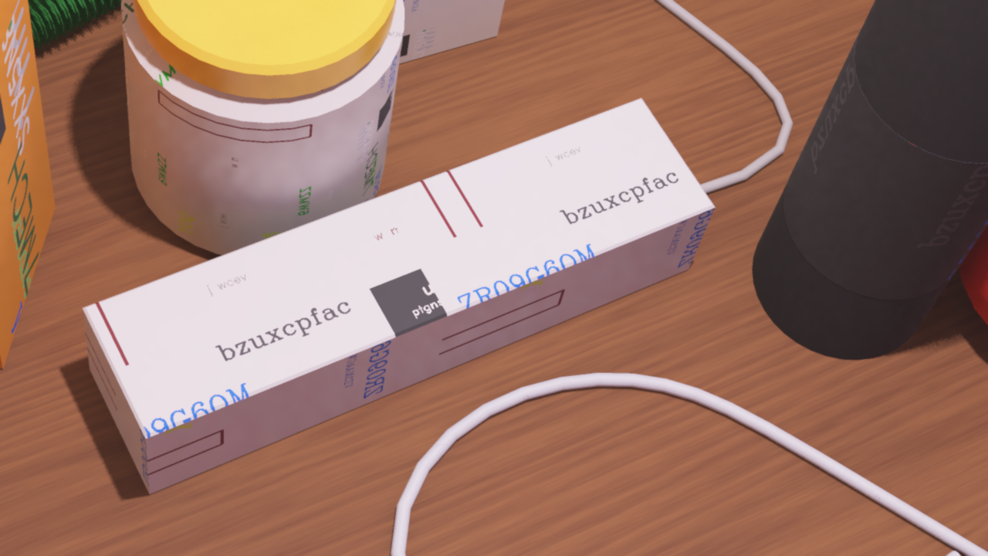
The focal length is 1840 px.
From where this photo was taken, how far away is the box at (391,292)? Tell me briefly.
Seen from the camera, the box at (391,292) lies at a depth of 54.8 cm.
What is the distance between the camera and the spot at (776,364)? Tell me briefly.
The spot at (776,364) sits 59.9 cm from the camera.
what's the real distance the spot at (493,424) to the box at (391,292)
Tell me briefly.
The distance from the spot at (493,424) to the box at (391,292) is 5.8 cm.
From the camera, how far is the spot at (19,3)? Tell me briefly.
The spot at (19,3) sits 49.5 cm from the camera.
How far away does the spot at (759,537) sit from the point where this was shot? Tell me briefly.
Measured from the camera, the spot at (759,537) is 56.7 cm away.
